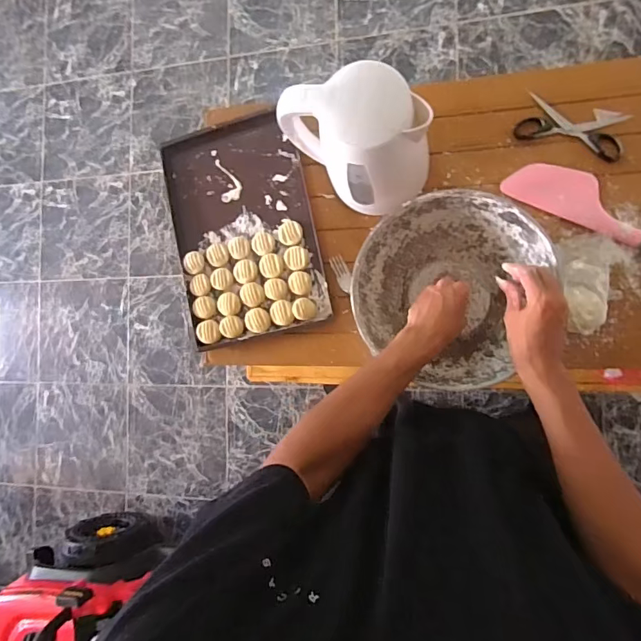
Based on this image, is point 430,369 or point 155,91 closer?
point 430,369

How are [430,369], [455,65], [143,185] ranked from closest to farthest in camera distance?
[430,369], [455,65], [143,185]

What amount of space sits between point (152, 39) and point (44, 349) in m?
1.23

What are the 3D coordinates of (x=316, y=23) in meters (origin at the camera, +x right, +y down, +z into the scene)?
(-0.014, -1.017, 1.545)

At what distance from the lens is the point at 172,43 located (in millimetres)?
1663

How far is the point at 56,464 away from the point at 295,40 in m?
1.76

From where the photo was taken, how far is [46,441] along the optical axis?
171.7 centimetres

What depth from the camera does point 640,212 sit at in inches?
25.03

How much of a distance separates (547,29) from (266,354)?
4.485 ft

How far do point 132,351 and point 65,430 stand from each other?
409 mm

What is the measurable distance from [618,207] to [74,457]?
182.2 centimetres

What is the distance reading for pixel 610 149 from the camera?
64.2cm

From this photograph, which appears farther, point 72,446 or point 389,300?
point 72,446

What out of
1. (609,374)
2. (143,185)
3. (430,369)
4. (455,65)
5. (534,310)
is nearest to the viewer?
(534,310)

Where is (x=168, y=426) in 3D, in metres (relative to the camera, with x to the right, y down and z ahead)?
(-0.543, 0.379, 1.616)

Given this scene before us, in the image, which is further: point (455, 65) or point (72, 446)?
point (72, 446)

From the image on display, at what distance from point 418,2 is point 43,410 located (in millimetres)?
1952

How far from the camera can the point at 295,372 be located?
3.869 feet

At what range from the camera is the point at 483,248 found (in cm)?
67.2

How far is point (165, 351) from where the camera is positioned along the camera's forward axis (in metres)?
1.64

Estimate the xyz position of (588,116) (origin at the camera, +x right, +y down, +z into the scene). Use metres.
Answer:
(0.387, -0.295, 0.652)

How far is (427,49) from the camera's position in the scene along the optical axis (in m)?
1.46

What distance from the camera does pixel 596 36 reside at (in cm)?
134.4
